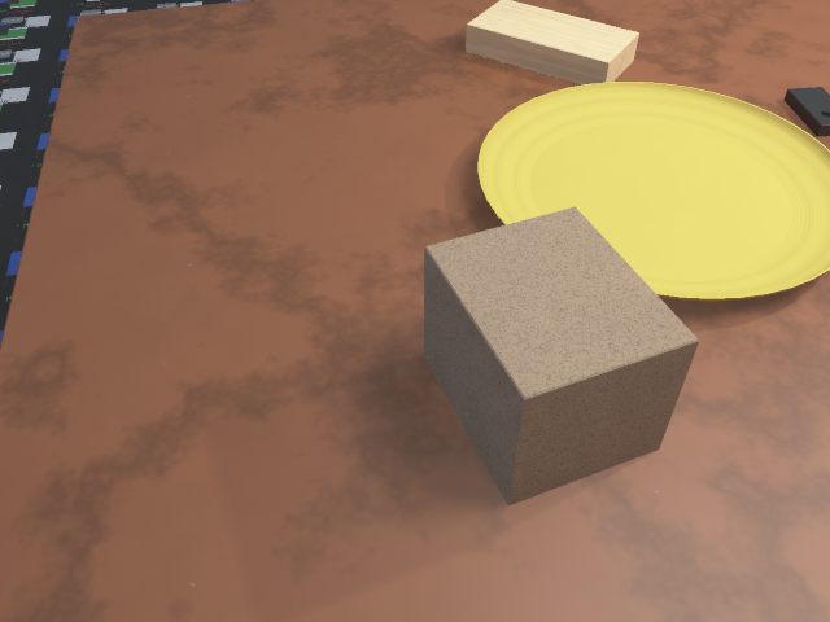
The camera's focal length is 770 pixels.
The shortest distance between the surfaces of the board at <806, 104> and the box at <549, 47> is 14.1cm.
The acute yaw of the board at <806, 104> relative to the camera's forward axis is 6 degrees.
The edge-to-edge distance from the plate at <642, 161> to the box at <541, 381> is 2.5cm.
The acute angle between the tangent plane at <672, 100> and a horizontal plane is 23 degrees.
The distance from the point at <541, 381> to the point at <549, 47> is 45.9cm.
